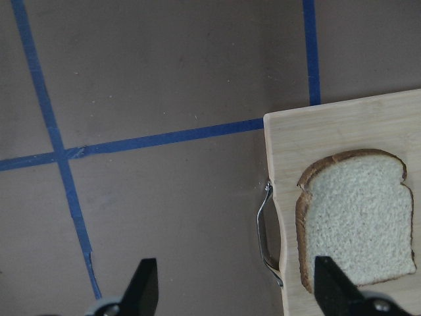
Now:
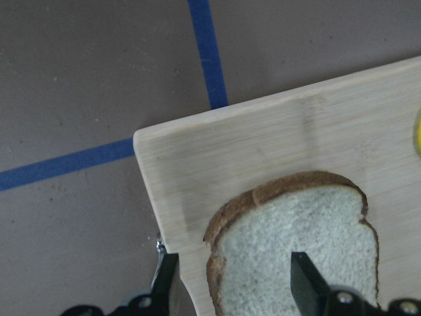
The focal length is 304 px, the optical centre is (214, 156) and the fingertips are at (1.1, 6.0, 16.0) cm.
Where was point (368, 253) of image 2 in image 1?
[406, 207]
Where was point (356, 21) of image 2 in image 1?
[405, 60]
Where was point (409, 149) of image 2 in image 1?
out of view
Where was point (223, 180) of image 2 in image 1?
[314, 147]
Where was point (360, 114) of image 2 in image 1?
[404, 115]
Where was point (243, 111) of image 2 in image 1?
[331, 106]
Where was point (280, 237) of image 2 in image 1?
[347, 186]
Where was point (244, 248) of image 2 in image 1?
[324, 190]
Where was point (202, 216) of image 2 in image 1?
[298, 169]
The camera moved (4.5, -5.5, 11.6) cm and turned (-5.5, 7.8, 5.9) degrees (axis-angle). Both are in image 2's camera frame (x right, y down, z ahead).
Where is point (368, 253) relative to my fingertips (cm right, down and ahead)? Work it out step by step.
Match in image 1: (406, 207)
Lens distortion: small
With the camera's turn undone = (406, 207) rotated by (5.5, -7.8, -5.9) degrees = (354, 159)
Parallax in y = 159 - 253 = -94 px
Pixels from centre = 159 - 156 = 3 px
Depth = (focal length × move down - pixels from centre × move ahead) / parallax = (304 × (-5.5) - 3 × 11.6) / (-94) = (-1672 - 34.8) / (-94) = -1706.8 / (-94) = 18.2 cm
Right of the camera = (x - centre x) × depth / focal length = (368 - 214) × 18.2 / 304 = 9.2 cm
Down from the camera = (y - centre y) × depth / focal length = (253 - 156) × 18.2 / 304 = 5.8 cm
Offset = (right, down, depth) - fingertips = (9.2, 5.8, 18.2) - (1.1, 6.0, 16.0) = (8.1, -0.2, 2.2) cm
Is that point where the fingertips would close? no
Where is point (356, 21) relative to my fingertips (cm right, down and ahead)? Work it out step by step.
Match in image 1: (405, 60)
Lens distortion: small
With the camera's turn undone = (405, 60) rotated by (5.5, -7.8, -5.9) degrees = (346, 18)
Parallax in x = 346 - 356 = -10 px
Pixels from centre = 346 - 214 = 132 px
Depth = (focal length × move right - pixels from centre × move ahead) / parallax = (304 × 4.5 - 132 × 11.6) / (-10) = (1368 - 1531.2) / (-10) = -163.2 / (-10) = 16.3 cm
Right of the camera = (x - centre x) × depth / focal length = (356 - 214) × 16.3 / 304 = 7.6 cm
Down from the camera = (y - centre y) × depth / focal length = (21 - 156) × 16.3 / 304 = -7.2 cm
Offset = (right, down, depth) - fingertips = (7.6, -7.2, 16.3) - (1.1, 6.0, 16.0) = (6.5, -13.2, 0.3) cm
Is that point where the fingertips would close? no
